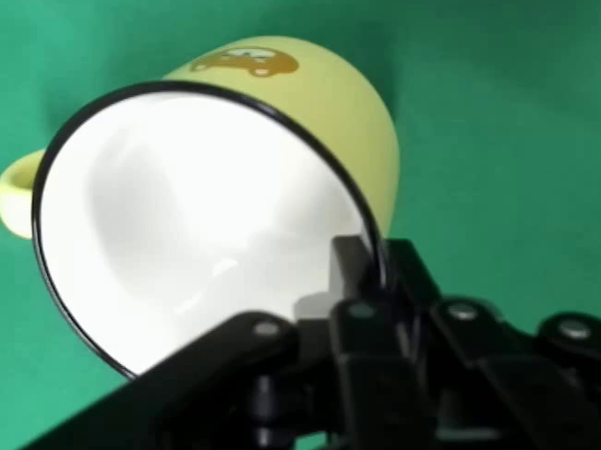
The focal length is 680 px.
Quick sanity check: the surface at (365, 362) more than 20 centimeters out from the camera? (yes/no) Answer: No
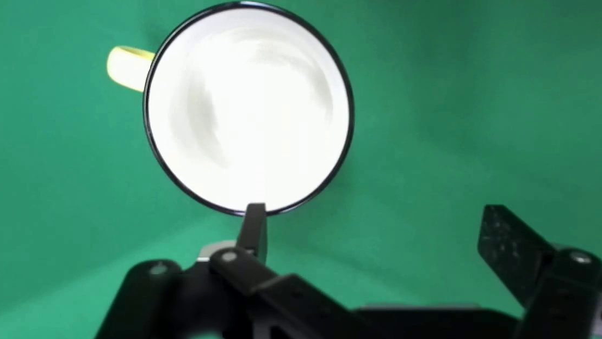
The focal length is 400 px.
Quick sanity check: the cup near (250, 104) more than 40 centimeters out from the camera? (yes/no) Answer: No
